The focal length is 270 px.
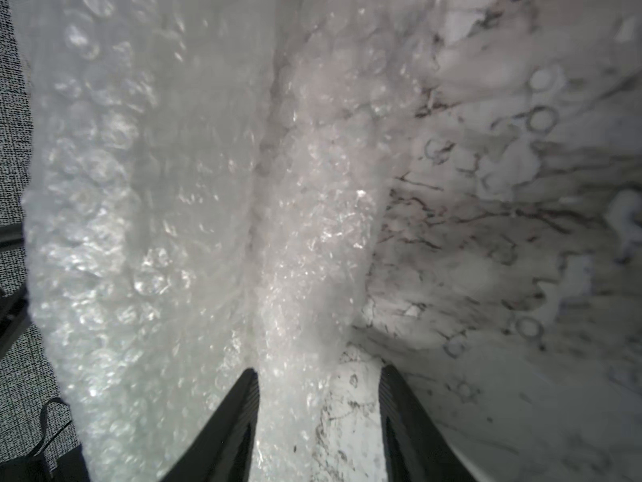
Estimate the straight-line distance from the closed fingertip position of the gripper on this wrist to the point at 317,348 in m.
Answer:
0.02

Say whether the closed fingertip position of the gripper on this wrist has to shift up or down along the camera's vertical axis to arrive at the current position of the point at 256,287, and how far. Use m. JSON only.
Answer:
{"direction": "up", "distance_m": 0.027}

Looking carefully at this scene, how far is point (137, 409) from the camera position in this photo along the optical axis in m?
0.11

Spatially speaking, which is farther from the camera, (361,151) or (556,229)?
(361,151)

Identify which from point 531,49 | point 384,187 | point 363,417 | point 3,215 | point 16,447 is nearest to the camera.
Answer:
point 531,49

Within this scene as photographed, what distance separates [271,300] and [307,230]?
41 mm

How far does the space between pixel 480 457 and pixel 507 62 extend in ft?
0.34

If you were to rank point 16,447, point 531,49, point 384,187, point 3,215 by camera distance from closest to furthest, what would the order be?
point 531,49 < point 384,187 < point 3,215 < point 16,447

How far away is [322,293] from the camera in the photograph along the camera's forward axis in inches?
4.40

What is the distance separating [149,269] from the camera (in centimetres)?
9.1

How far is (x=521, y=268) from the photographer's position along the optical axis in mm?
70

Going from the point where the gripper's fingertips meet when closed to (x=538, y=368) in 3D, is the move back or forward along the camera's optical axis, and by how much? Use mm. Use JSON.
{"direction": "back", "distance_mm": 24}

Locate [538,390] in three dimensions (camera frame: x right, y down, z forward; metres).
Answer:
(0.058, 0.037, 0.074)

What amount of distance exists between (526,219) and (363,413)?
89 millimetres

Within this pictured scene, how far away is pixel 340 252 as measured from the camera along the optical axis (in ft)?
0.34

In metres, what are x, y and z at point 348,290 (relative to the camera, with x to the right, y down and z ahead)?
(0.010, 0.017, 0.104)

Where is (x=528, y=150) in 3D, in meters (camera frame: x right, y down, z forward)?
(0.050, -0.020, 0.065)

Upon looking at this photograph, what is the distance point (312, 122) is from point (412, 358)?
0.280 feet

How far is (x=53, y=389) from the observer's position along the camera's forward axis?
55.8 cm

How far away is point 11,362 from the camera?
0.50m

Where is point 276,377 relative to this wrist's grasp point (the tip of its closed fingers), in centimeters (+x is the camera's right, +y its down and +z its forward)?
(-2.2, 1.6, 4.2)

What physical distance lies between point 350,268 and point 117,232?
77 mm

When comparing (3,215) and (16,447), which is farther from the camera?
(16,447)

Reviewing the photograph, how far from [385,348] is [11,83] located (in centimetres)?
69.8

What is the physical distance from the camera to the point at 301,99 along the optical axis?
9.9 centimetres

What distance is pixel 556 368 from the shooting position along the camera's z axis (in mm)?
70

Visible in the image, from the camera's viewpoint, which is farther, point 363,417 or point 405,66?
point 363,417
